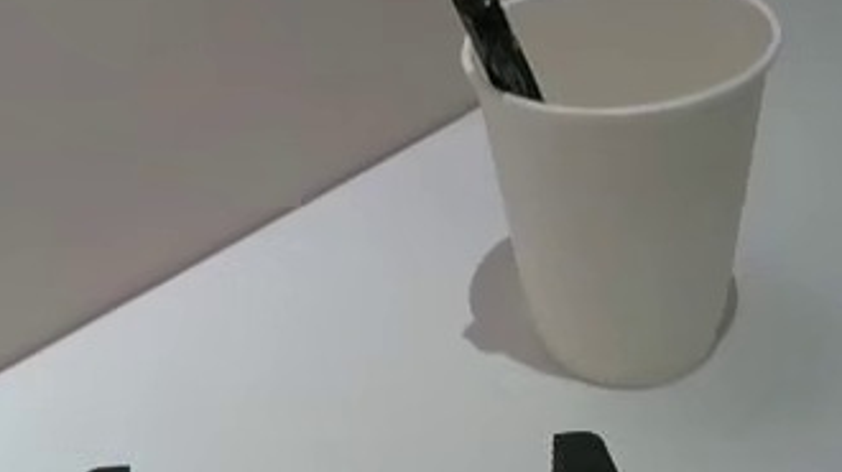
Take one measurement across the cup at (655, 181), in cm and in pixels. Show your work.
Physical span ≈ 7.3 cm
Opposite edges: (493, 151), (744, 198)
Span in pixels = √((744 - 493)² + (198 - 151)²) = 255 px
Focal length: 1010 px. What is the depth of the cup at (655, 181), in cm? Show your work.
Distance from the camera = focal length · physical span / span in pixels = 1010 · 7.3 / 255 = 28.9 cm
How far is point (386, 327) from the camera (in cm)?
37.5
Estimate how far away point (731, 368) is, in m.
0.330
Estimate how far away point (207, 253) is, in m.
0.443
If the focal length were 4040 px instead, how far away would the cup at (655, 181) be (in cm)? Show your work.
Distance from the camera = focal length · physical span / span in pixels = 4040 · 7.3 / 255 = 115.7 cm
